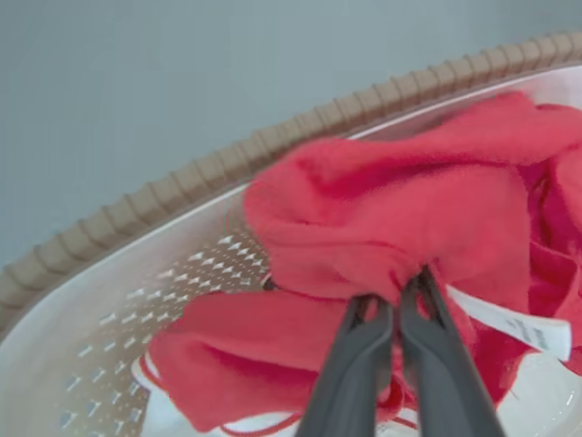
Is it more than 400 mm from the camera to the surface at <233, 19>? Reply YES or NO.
NO
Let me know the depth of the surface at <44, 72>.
I'd estimate 291 mm.
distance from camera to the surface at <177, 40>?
That's 293 mm.
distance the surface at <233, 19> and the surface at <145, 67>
Just about 65 mm.
